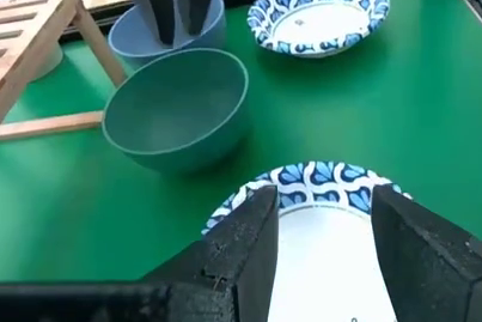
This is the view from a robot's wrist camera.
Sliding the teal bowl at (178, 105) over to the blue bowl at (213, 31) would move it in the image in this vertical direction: up.
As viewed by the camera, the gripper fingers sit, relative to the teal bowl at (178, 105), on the right.
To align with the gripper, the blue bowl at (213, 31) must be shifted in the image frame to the right.
